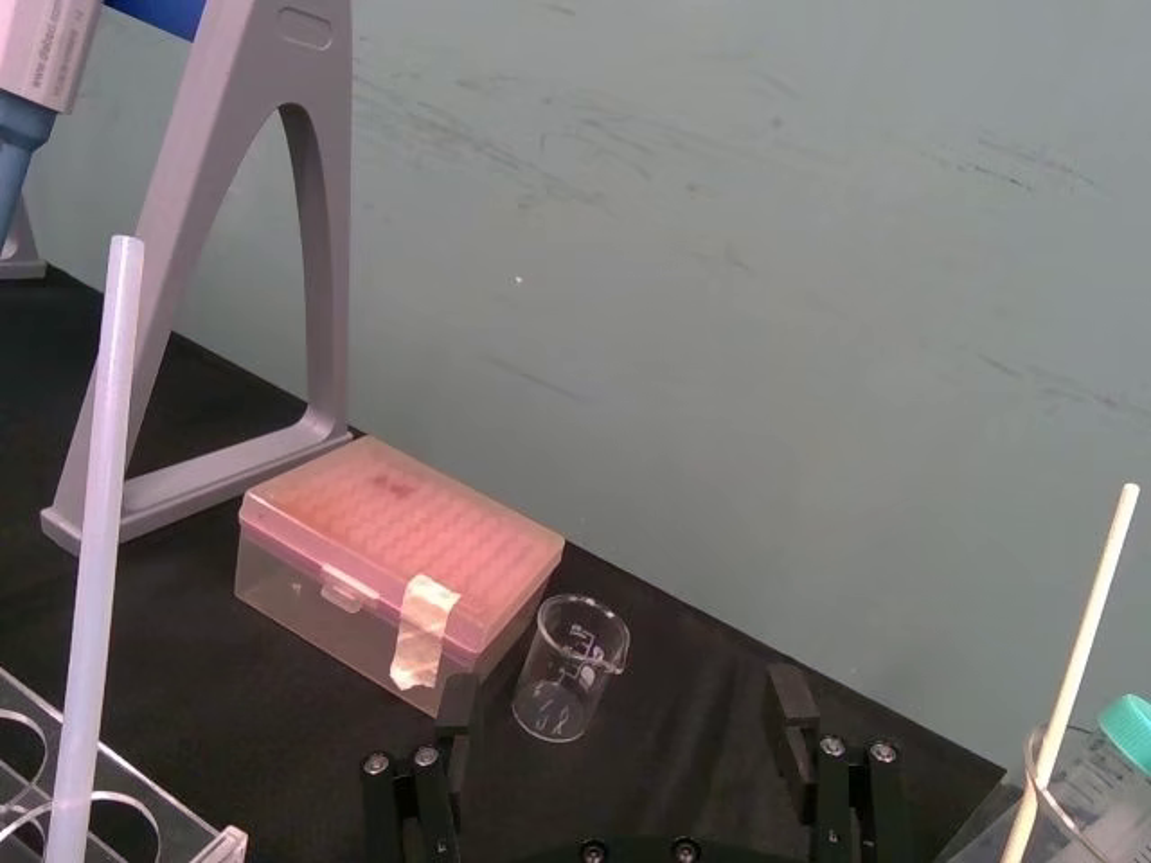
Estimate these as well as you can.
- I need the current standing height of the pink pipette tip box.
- 5.5 centimeters
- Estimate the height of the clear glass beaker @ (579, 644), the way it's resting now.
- 4.8 centimeters
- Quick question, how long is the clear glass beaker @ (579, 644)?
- 6.1 centimeters
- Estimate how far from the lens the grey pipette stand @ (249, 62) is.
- 25.8 centimeters
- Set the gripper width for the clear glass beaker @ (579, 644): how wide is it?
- 3.4 centimeters
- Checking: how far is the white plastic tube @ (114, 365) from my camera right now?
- 15.3 centimeters
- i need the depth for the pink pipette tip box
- 27.6 centimeters
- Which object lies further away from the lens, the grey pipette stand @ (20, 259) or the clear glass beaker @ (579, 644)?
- The grey pipette stand
